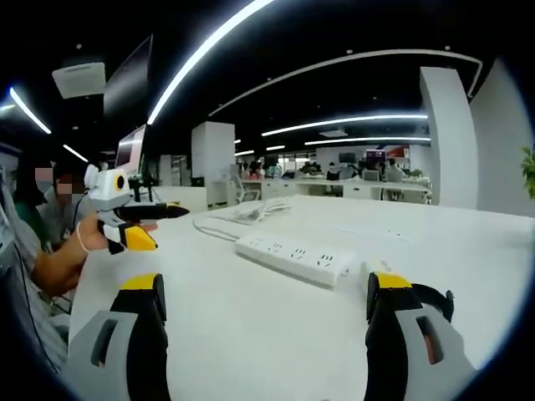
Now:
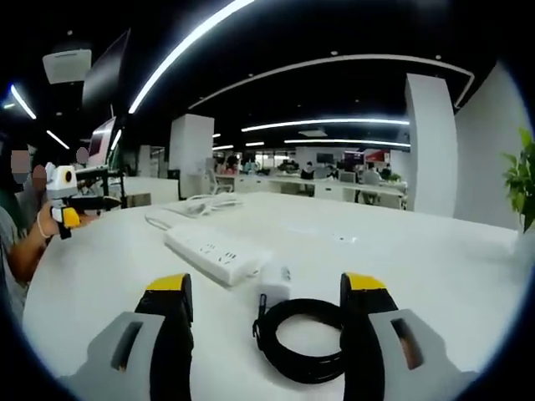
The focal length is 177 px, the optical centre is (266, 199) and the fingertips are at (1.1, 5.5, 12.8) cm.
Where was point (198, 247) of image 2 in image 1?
[288, 254]
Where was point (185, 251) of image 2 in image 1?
[272, 260]
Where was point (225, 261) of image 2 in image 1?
[325, 264]
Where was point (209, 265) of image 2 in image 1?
[305, 270]
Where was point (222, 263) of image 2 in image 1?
[322, 266]
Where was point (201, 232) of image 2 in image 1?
[272, 238]
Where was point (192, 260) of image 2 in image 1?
[280, 267]
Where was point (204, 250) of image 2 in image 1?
[295, 256]
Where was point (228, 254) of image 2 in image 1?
[324, 257]
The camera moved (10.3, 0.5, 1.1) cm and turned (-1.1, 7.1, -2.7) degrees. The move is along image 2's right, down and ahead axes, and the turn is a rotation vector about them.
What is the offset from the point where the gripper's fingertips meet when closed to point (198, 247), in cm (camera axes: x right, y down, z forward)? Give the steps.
Same point in image 1: (288, 254)
Lens distortion: too large to triangulate
Estimated depth ≈ 26.1 cm
Right of the camera ≈ -10.9 cm
Down from the camera ≈ 7.7 cm
Offset = (right, down, depth) − fingertips = (-10.9, 7.7, 26.1) − (1.1, 5.5, 12.8) = (-12.0, 2.2, 13.3) cm
If I closed now, would that point be between the fingertips? no
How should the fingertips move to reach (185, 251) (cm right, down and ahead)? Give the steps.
Same point in image 1: (272, 260)
Lens distortion: too large to triangulate
Estimated depth ≈ 26.4 cm
Right of the camera ≈ -13.4 cm
Down from the camera ≈ 8.7 cm
Offset = (right, down, depth) − fingertips = (-13.4, 8.7, 26.4) − (1.1, 5.5, 12.8) = (-14.5, 3.2, 13.6) cm
If I closed now, would that point be between the fingertips? no
